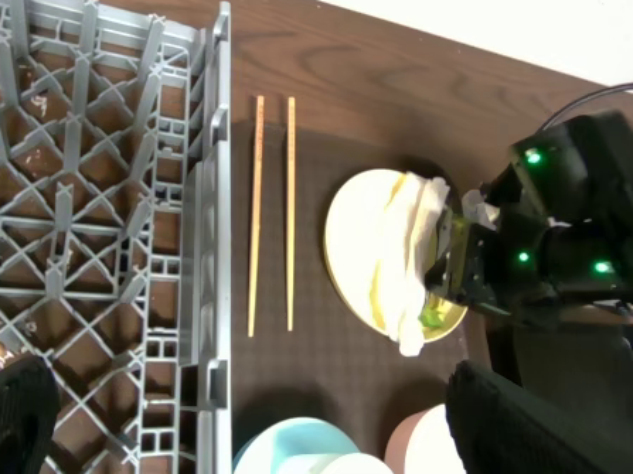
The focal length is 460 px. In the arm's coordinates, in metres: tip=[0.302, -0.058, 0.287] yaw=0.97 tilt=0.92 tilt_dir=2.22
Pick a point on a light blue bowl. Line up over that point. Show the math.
Light blue bowl: pixel (299, 436)
Spot straight below the gripper: (101, 402)
Gap right in the image ≈ 0.144 m
Gap up in the image ≈ -0.023 m
Image right, in the arm's axes = (cos(yaw), sin(yaw)) = (cos(0.97), sin(0.97)) = (0.565, 0.825)
Image up, in the arm's axes = (-sin(yaw), cos(yaw)) = (-0.825, 0.565)
Move = gap right × image right + gap up × image up = 0.144 × (0.565, 0.825) + (-0.023) × (-0.825, 0.565) = (0.100, 0.106) m
New position = tip + move = (0.302, -0.058) + (0.100, 0.106) = (0.402, 0.048) m
Length of the move = √(0.100² + 0.106²) = 0.146 m
Already lined up (within 0.02 m)? 0.146 ≥ 0.02, so no
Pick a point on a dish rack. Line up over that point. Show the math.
Dish rack: pixel (13, 171)
Spot straight below the gripper: (101, 402)
Gap right in the image ≈ -0.090 m
Gap up in the image ≈ 0.167 m
Image right, in the arm's axes = (cos(yaw), sin(yaw)) = (cos(0.97), sin(0.97)) = (0.565, 0.825)
Image up, in the arm's axes = (-sin(yaw), cos(yaw)) = (-0.825, 0.565)
Move = gap right × image right + gap up × image up = -0.090 × (0.565, 0.825) + 0.167 × (-0.825, 0.565) = (-0.189, 0.020) m
New position = tip + move = (0.302, -0.058) + (-0.189, 0.020) = (0.113, -0.038) m
Length of the move = √((-0.189)² + 0.020²) = 0.190 m
Already lined up (within 0.02 m)? 0.190 ≥ 0.02, so no
